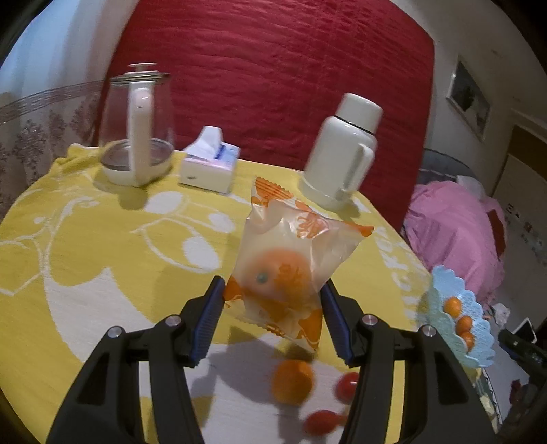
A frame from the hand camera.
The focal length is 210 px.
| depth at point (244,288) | 9.9 cm |
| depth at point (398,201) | 109.7 cm |
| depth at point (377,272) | 31.1 cm |
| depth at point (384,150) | 95.7 cm |
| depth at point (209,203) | 32.1 cm |
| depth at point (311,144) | 87.7 cm |
